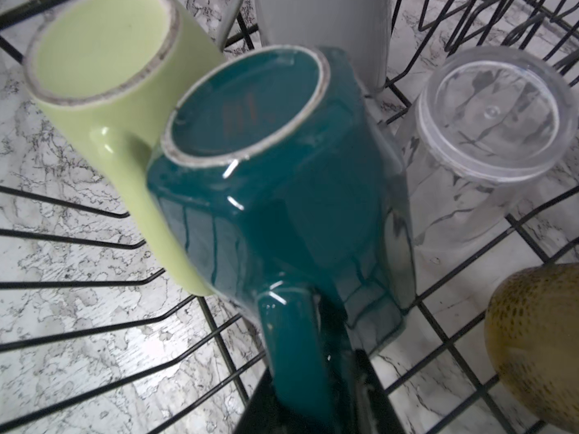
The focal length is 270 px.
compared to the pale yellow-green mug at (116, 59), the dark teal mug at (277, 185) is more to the right in this shot.
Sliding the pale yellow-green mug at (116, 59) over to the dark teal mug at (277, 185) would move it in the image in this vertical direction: down.
